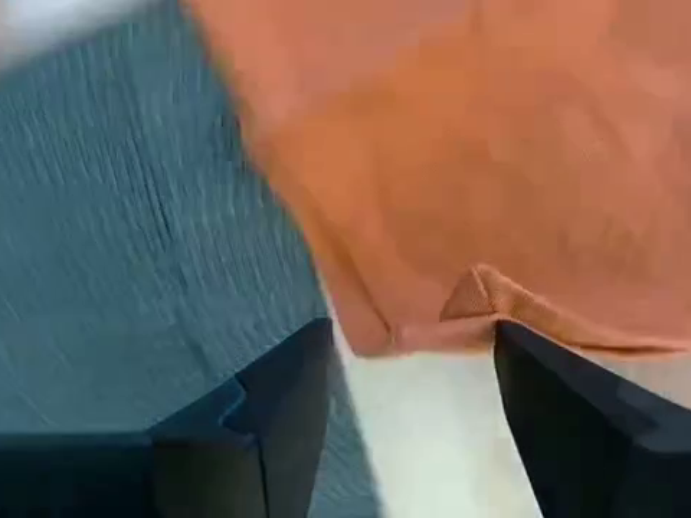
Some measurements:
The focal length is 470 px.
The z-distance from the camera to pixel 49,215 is 17 cm.
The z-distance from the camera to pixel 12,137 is 17 cm.
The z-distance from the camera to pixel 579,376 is 7 cm.
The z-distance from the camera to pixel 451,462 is 15 cm.
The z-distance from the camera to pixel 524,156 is 13 cm.
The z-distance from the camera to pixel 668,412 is 6 cm.
